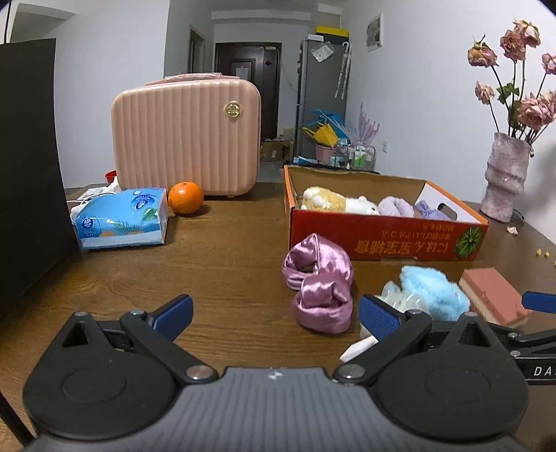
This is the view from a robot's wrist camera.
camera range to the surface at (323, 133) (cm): 250
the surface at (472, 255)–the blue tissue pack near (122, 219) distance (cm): 54
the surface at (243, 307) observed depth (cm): 25
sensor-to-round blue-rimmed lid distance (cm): Not in this picture
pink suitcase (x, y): (188, 135)
